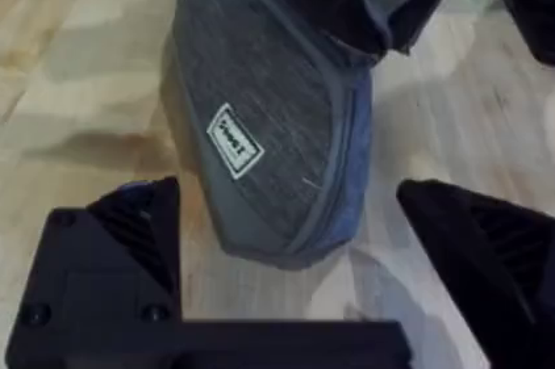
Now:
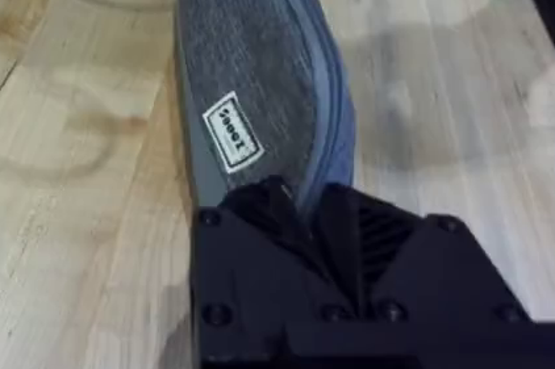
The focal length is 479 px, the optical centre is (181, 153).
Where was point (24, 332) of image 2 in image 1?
hidden
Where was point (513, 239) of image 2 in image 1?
hidden
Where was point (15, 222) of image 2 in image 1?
[20, 232]
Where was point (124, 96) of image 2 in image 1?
[121, 117]
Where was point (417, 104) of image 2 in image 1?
[400, 114]
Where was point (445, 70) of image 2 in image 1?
[426, 82]
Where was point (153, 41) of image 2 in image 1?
[148, 67]
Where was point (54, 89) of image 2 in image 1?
[57, 113]
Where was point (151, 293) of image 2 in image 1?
hidden
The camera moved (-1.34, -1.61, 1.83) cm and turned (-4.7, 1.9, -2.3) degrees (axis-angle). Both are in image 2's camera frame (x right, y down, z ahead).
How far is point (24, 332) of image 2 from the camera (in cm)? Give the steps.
Match in image 1: hidden, so can't triangulate
Depth ~ 20.3 cm
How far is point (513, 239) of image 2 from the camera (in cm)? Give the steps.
Match in image 1: hidden, so can't triangulate
Depth ~ 26.1 cm
